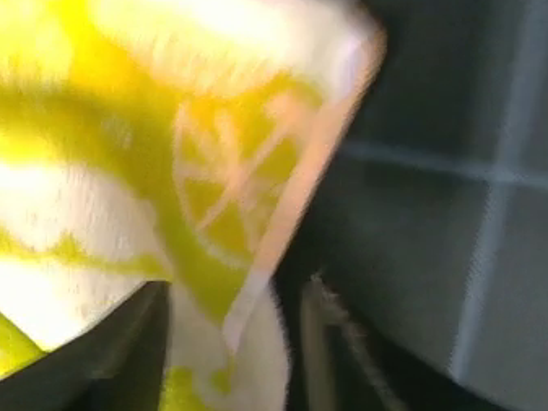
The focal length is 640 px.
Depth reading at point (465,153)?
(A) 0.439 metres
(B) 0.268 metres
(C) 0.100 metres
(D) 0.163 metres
D
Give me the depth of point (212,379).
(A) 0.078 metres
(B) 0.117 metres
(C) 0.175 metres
C
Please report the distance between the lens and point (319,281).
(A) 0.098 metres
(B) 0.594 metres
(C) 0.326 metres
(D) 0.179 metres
D
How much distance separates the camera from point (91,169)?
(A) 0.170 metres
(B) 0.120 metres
A
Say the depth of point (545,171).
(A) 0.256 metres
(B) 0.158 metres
B
